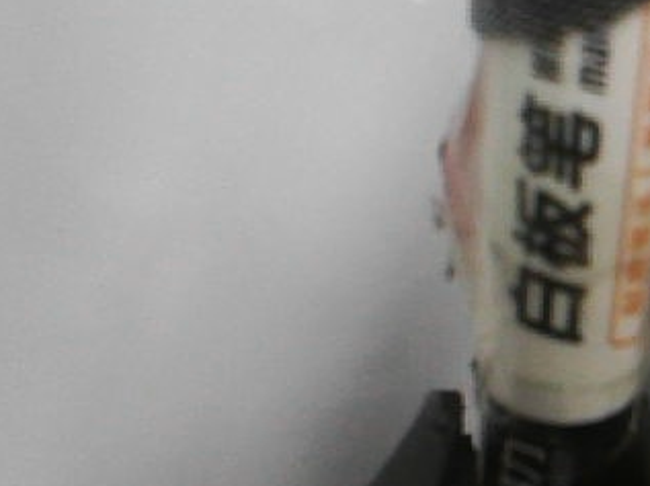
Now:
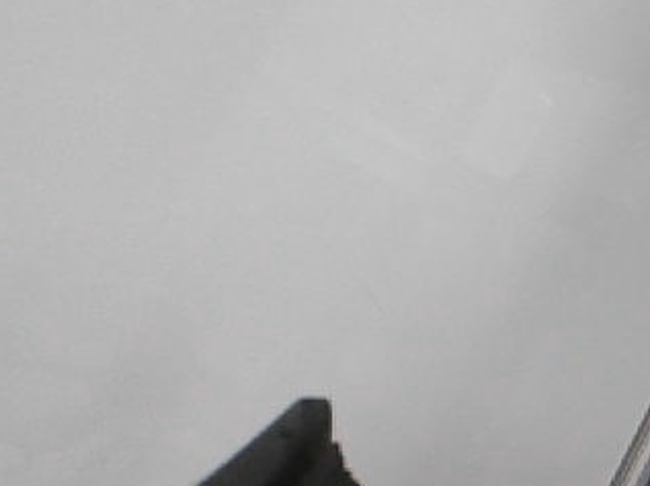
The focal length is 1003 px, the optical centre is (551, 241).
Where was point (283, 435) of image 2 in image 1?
on the gripper
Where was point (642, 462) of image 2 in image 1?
hidden
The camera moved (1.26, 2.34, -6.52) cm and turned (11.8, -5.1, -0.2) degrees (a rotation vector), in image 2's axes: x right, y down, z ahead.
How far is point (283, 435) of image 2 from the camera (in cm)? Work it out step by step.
Match in image 1: it moves with the camera, so can't triangulate
Depth by eye ≈ 10.5 cm
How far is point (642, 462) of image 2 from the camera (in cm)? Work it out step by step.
Match in image 1: hidden, so can't triangulate
Depth by eye ≈ 41.9 cm
